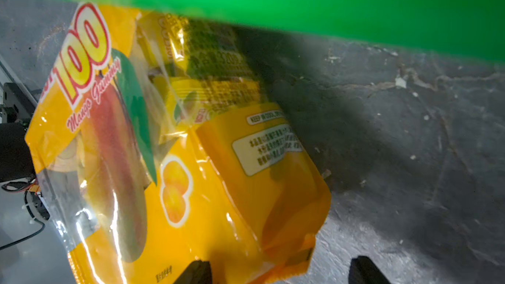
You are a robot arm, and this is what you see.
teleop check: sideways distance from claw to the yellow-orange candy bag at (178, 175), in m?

left 0.039

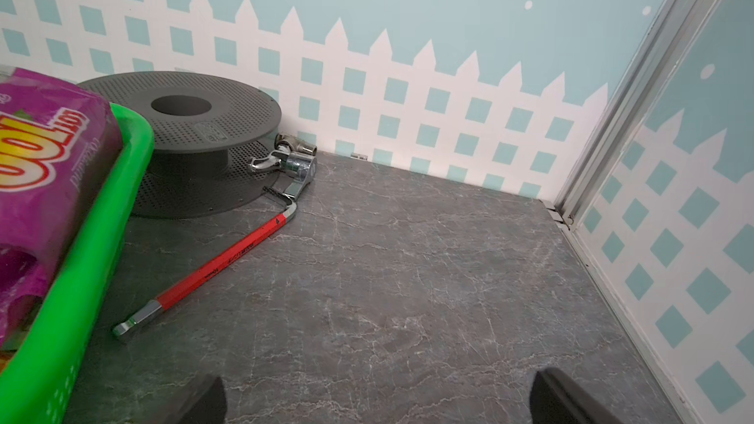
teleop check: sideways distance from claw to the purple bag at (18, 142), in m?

left 0.161

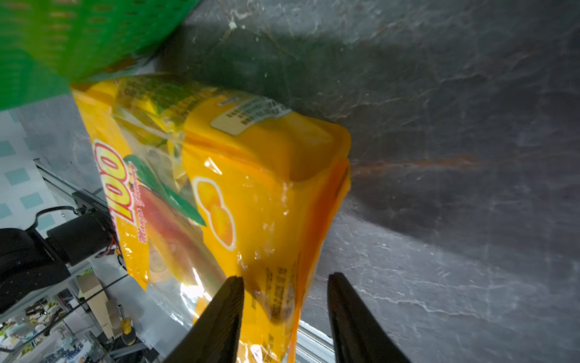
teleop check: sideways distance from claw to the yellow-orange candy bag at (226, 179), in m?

left 0.023

